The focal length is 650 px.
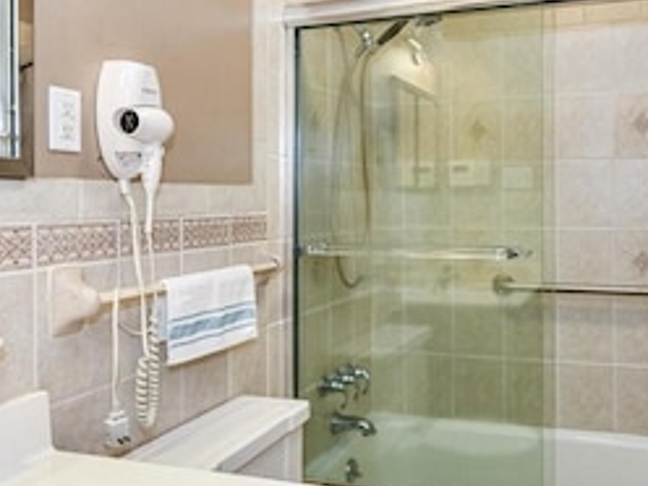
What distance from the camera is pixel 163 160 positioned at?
4.88 feet

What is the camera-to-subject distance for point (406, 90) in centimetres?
208

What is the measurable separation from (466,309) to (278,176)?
76 centimetres

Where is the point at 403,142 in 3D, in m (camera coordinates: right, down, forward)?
(0.28, -0.33, 2.10)

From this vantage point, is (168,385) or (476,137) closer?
(168,385)

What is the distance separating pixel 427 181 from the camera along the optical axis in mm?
2080

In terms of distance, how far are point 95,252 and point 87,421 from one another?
0.33 metres

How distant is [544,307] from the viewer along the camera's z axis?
2148 millimetres

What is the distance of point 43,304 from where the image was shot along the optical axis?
1.23m

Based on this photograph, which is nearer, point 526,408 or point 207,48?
point 207,48

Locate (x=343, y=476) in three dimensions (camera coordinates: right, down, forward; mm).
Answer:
(83, 731, 2066)

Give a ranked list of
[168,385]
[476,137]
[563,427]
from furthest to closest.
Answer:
[563,427]
[476,137]
[168,385]

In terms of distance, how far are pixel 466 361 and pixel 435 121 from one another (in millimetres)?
808

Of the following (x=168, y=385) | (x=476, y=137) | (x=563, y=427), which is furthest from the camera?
(x=563, y=427)

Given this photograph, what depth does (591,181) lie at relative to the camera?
2345 mm

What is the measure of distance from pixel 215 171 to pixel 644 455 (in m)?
1.79

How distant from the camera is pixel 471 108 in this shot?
2012 mm

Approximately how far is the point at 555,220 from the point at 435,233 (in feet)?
2.03

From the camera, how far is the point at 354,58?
6.81 ft

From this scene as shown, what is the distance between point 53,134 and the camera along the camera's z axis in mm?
1259

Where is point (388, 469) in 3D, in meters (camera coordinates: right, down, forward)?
(0.22, 0.70, 2.03)

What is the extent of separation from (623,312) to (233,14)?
172 centimetres
